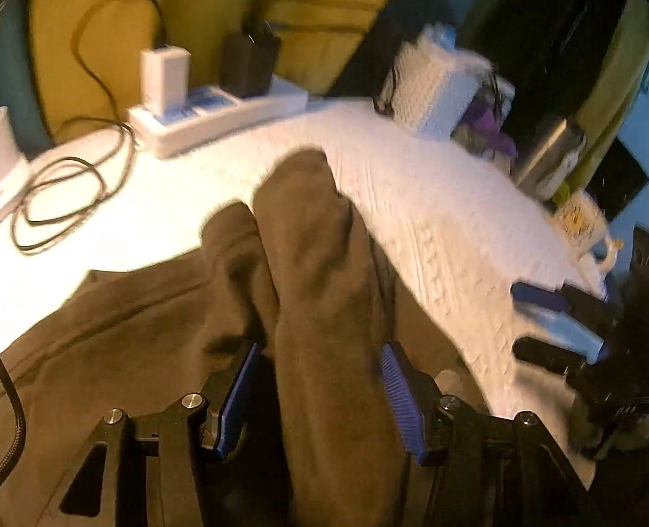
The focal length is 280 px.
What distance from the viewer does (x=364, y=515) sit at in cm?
7.4

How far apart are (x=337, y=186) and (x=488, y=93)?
0.400m

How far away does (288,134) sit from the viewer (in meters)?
0.258

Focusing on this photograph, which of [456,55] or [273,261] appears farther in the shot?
[456,55]

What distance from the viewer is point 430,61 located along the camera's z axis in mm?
270

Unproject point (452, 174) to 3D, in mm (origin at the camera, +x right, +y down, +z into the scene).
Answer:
(161, -113, 316)

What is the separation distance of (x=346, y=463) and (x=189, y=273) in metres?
0.111

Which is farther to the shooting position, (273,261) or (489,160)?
(489,160)

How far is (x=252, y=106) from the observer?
0.232 m

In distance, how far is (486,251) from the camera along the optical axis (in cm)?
24.3

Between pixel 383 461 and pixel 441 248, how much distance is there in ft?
0.585

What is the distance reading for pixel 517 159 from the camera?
378mm

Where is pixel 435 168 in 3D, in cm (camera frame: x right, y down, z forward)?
(13.4, -11.7, 30.9)

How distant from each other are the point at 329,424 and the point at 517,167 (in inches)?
19.06

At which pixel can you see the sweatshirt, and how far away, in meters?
[319,294], 0.122 meters

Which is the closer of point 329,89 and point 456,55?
point 456,55

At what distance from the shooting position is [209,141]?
0.720 ft

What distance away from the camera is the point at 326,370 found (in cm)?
10.5
